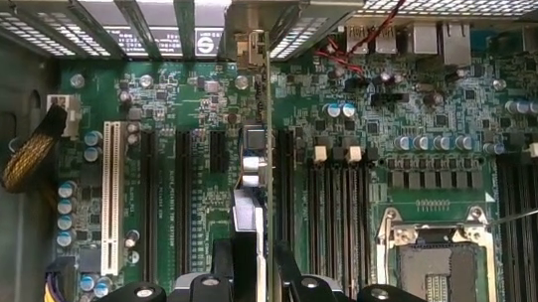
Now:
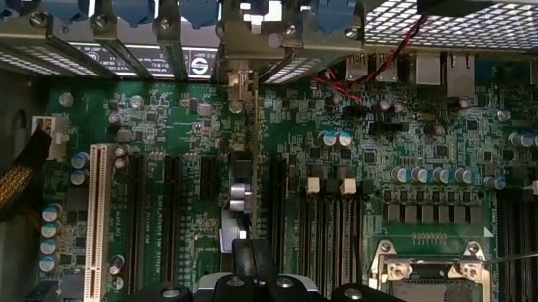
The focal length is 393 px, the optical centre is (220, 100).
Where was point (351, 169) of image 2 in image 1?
[355, 139]
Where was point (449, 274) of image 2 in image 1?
[454, 238]
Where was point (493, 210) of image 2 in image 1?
[493, 175]
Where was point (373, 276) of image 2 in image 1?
[380, 242]
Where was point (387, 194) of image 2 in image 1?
[391, 162]
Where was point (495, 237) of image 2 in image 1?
[496, 202]
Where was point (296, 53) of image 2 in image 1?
[303, 12]
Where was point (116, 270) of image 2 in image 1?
[132, 243]
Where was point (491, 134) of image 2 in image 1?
[488, 103]
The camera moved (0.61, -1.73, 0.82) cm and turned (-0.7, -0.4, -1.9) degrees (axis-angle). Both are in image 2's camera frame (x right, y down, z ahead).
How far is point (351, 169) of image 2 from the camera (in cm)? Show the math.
In image 1: (355, 139)
Lens distortion: small
With the camera's turn undone = (355, 139) rotated by (0.7, 0.4, 1.9) degrees = (357, 139)
Shift in y = 139 - 169 = -30 px
Pixels from centre = 139 - 100 = 39 px
Depth = (focal length × move down - pixels from centre × move ahead) / shift = (393 × (-1.73) - 39 × 0.82) / (-30) = (-679.89 - 31.98) / (-30) = -711.87 / (-30) = 23.7 cm
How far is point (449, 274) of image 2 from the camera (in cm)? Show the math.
In image 1: (454, 238)
Lens distortion: small
With the camera's turn undone = (454, 238) rotated by (0.7, 0.4, 1.9) degrees = (452, 241)
Shift in y = 241 - 274 = -33 px
Pixels from centre = 241 - 100 = 141 px
Depth = (focal length × move down - pixels from centre × move ahead) / shift = (393 × (-1.73) - 141 × 0.82) / (-33) = (-679.89 - 115.62) / (-33) = -795.51 / (-33) = 24.1 cm
